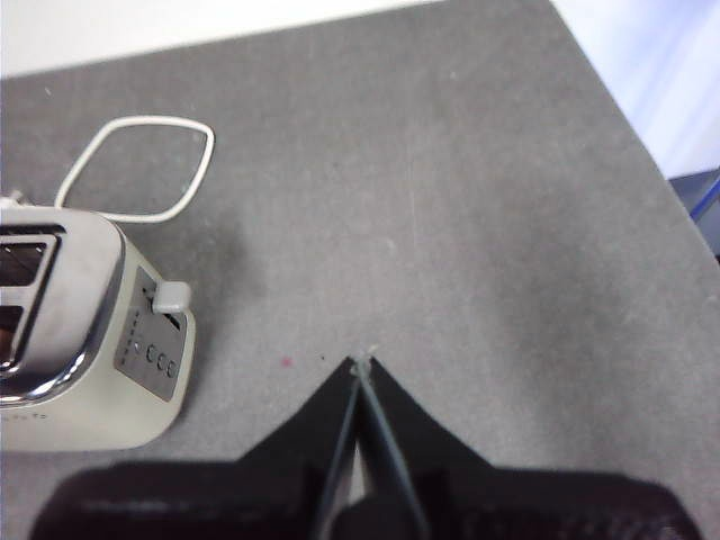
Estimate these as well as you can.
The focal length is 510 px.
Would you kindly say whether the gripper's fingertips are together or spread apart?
They are together
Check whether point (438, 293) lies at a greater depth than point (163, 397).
yes
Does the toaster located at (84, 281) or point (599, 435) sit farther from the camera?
Looks like point (599, 435).
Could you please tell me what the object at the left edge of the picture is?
A toaster
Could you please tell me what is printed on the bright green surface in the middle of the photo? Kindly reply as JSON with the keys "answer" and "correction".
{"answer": null, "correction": "The surface is grey, not bright green, and no print is visible in the middle of it."}
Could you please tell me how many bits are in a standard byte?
Eight bits
